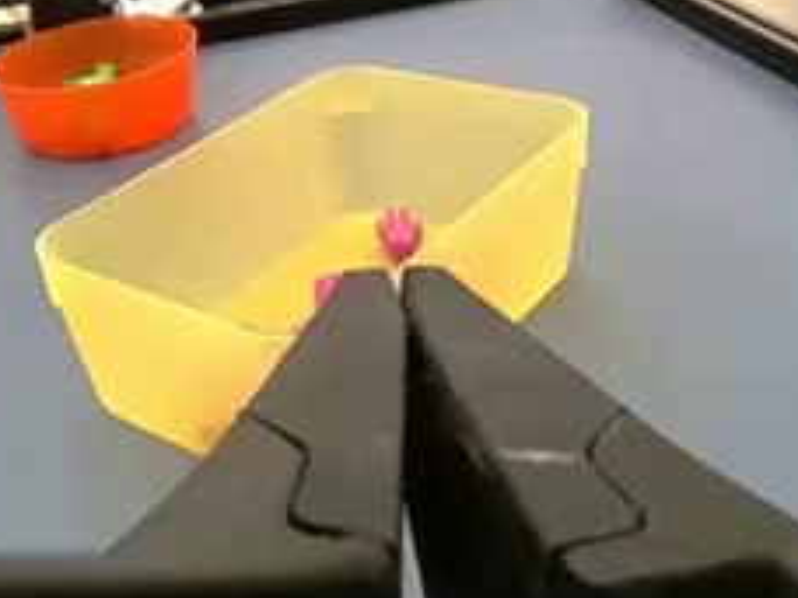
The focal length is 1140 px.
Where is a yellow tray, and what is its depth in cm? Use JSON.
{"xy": [183, 264], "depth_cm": 44.6}
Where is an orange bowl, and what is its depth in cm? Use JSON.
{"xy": [82, 120], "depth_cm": 60.2}
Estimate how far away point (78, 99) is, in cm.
59.5
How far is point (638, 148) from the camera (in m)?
0.54
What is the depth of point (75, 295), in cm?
37.3
